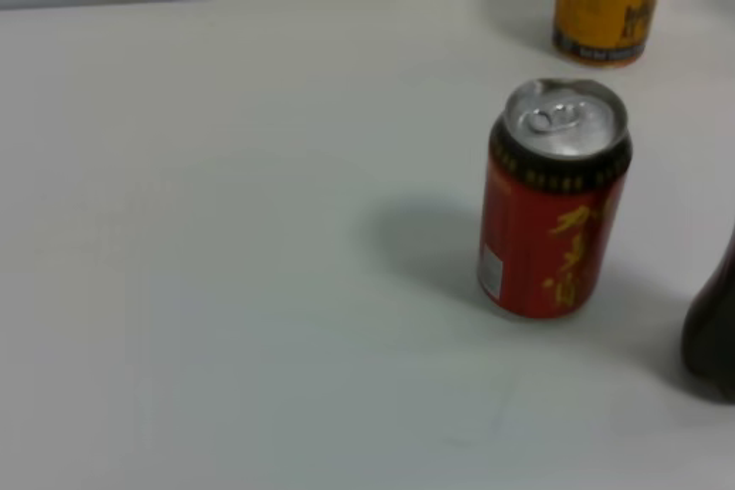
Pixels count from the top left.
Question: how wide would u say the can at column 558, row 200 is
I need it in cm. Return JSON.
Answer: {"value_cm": 6.1}

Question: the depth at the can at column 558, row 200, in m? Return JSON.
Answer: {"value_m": 0.386}

